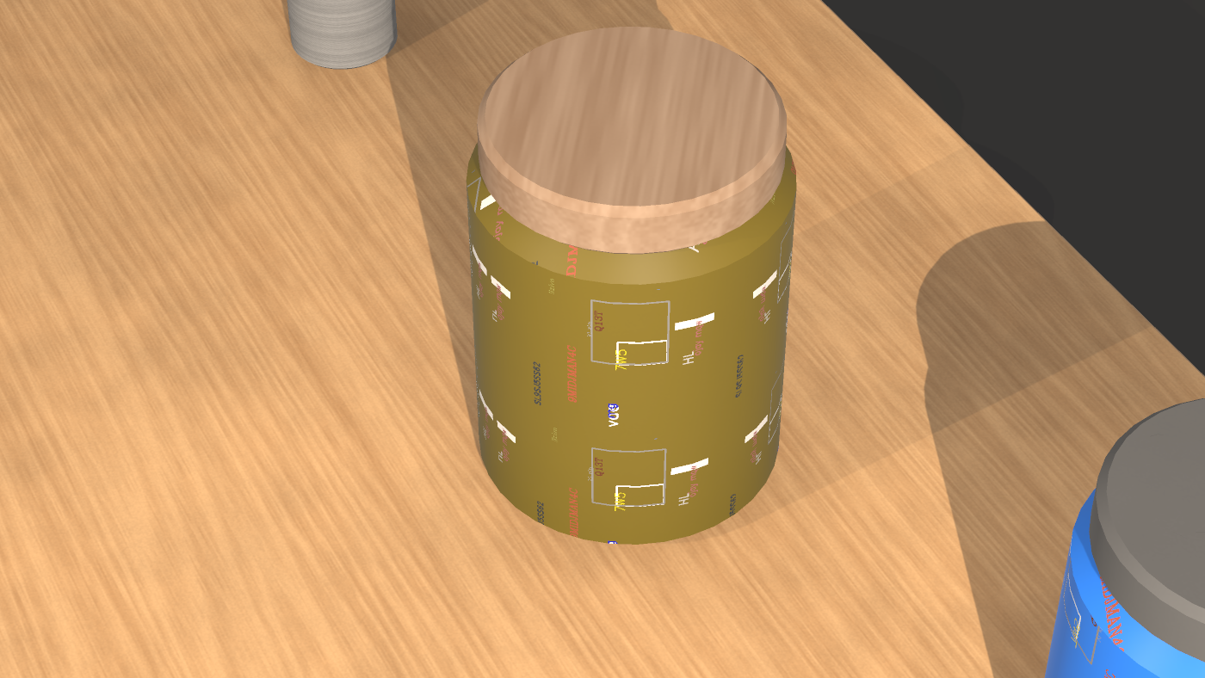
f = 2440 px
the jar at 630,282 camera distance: 58.6 cm
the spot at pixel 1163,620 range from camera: 50.8 cm
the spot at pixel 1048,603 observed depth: 64.2 cm
